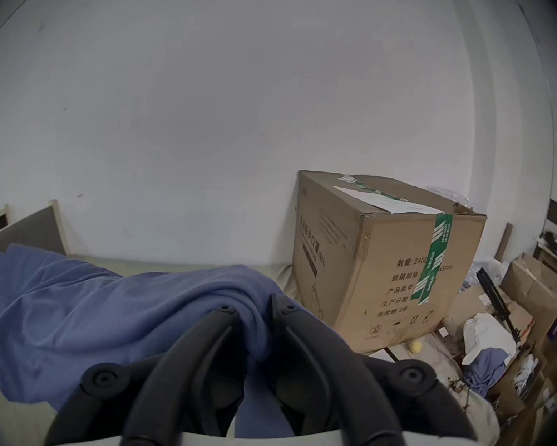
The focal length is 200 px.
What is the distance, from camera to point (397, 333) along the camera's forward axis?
0.550 meters

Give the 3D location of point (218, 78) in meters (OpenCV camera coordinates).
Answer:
(-0.254, -0.644, 0.724)

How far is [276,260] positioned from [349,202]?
0.706 metres

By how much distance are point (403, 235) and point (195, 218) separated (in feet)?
2.888

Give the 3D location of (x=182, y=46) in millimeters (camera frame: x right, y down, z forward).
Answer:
(-425, -822, 630)

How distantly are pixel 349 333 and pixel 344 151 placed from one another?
0.788 metres

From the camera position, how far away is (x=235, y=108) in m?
0.789

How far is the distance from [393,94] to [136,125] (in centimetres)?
132.2

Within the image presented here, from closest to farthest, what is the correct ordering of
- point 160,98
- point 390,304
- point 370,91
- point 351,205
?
point 351,205 < point 390,304 < point 160,98 < point 370,91

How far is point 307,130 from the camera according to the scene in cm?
86.7

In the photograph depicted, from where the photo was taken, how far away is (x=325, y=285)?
1.896ft

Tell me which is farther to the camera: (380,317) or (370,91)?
(370,91)

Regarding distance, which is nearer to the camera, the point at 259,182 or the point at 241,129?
the point at 241,129

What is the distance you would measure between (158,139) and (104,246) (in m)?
0.756

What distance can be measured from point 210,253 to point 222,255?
0.066m

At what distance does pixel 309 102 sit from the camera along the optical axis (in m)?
0.818

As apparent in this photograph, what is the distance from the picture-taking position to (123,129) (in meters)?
0.727

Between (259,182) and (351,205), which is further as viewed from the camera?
(259,182)

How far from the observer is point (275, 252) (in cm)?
107.6

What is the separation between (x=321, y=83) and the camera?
787 millimetres

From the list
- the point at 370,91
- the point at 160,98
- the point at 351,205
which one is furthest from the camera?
the point at 370,91

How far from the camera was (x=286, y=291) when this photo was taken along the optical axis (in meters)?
0.884

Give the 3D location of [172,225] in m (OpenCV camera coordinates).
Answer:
(-0.541, 0.017, 0.943)
